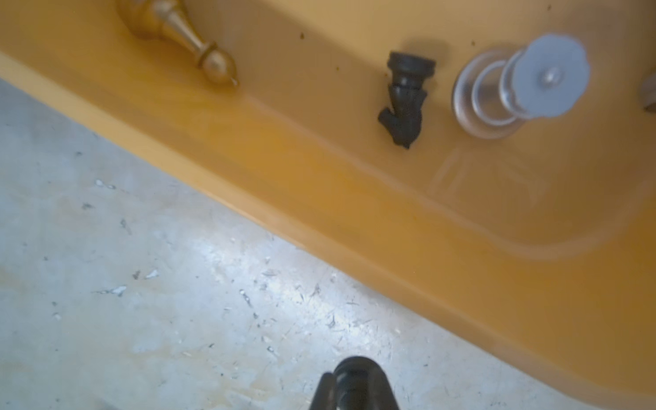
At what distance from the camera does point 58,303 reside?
0.569 ft

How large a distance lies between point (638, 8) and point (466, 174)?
8.0 cm

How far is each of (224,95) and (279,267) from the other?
75mm

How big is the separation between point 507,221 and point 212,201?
5.23 inches

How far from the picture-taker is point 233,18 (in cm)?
12.2

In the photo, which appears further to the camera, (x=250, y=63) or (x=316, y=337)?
(x=316, y=337)

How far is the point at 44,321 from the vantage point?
0.583 feet

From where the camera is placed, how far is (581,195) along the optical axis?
0.113 m

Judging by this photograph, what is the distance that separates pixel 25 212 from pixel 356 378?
181 mm

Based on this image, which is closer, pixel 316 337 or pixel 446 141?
pixel 446 141

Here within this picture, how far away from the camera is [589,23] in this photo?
0.331 feet

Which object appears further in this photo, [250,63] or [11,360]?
[11,360]

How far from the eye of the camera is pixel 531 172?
115 mm

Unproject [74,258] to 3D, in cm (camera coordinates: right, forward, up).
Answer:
(-12.9, 16.5, -2.6)

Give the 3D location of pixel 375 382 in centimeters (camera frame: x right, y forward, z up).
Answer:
(1.4, 8.5, -4.7)

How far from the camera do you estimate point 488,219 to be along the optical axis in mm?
121

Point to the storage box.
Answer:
(395, 210)

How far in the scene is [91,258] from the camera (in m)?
0.164
